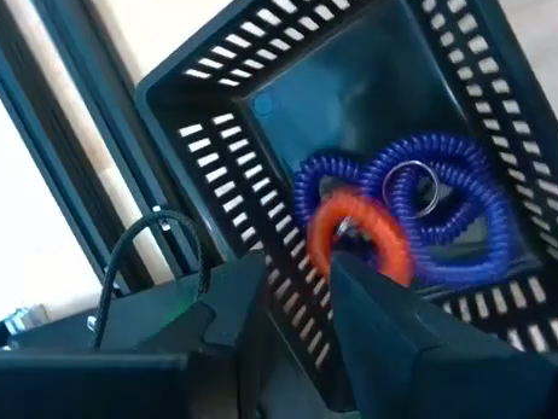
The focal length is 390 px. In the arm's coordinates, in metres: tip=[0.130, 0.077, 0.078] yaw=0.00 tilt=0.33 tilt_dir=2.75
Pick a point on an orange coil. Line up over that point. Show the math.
Orange coil: pixel (346, 205)
Spot straight below the gripper: (326, 219)
Offset right in the image ≈ 0.008 m
Offset up in the image ≈ 0.007 m
Image right, in the arm's axes = (cos(yaw), sin(yaw)) = (cos(0.00), sin(0.00)) = (1.000, 0.000)
Image up, in the arm's axes = (-sin(yaw), cos(yaw)) = (0.000, 1.000)
Move = offset right × image right + offset up × image up = 0.008 × (1.000, 0.000) + 0.007 × (0.000, 1.000) = (0.008, 0.007) m
New position = tip + move = (0.130, 0.077) + (0.008, 0.007) = (0.138, 0.084) m
Distance to move = √(0.008² + 0.007²) = 0.011 m
Lined up to begin with (within 0.02 m)? 0.011 < 0.02, so yes
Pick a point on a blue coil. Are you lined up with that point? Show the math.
Blue coil: pixel (480, 272)
Spot straight below the gripper: (326, 219)
Offset right in the image ≈ 0.059 m
Offset up in the image ≈ -0.014 m
Image right, in the arm's axes = (cos(yaw), sin(yaw)) = (cos(0.00), sin(0.00)) = (1.000, 0.000)
Image up, in the arm's axes = (-sin(yaw), cos(yaw)) = (0.000, 1.000)
Move = offset right × image right + offset up × image up = 0.059 × (1.000, 0.000) + (-0.014) × (0.000, 1.000) = (0.059, -0.014) m
New position = tip + move = (0.130, 0.077) + (0.059, -0.014) = (0.189, 0.063) m
Distance to move = √(0.059² + (-0.014)²) = 0.061 m
Lined up (within 0.02 m)? 0.061 ≥ 0.02, so no
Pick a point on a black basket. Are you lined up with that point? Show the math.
Black basket: pixel (343, 67)
Spot straight below the gripper: (326, 219)
Offset right in the image ≈ 0.003 m
Offset up in the image ≈ 0.063 m
Image right, in the arm's axes = (cos(yaw), sin(yaw)) = (cos(0.00), sin(0.00)) = (1.000, 0.000)
Image up, in the arm's axes = (-sin(yaw), cos(yaw)) = (0.000, 1.000)
Move = offset right × image right + offset up × image up = 0.003 × (1.000, 0.000) + 0.063 × (0.000, 1.000) = (0.003, 0.063) m
New position = tip + move = (0.130, 0.077) + (0.003, 0.063) = (0.133, 0.140) m
Distance to move = √(0.003² + 0.063²) = 0.063 m
Lined up (within 0.02 m)? 0.063 ≥ 0.02, so no
